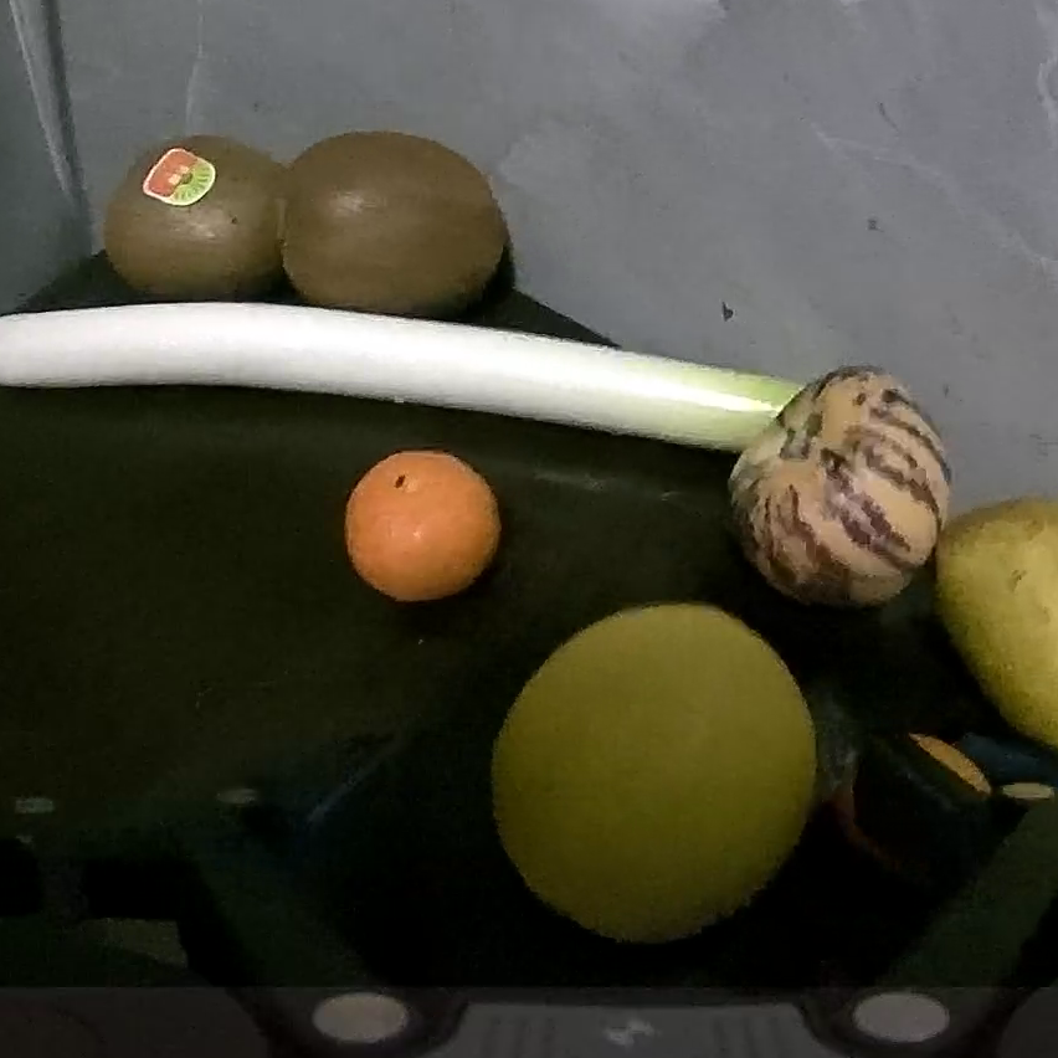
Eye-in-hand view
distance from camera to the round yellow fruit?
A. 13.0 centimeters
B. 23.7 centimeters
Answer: A
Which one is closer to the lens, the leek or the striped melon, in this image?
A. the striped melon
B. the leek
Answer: A
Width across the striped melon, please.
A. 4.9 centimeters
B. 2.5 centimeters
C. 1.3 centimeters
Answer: A
